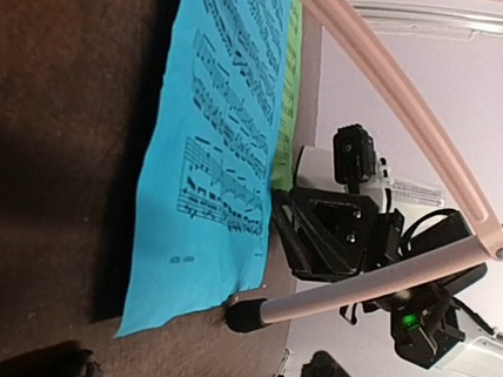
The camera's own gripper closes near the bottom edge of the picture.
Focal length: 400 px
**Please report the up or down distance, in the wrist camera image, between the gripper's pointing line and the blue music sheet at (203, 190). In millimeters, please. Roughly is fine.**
12 mm up

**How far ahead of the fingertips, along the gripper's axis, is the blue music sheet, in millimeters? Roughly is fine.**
79 mm

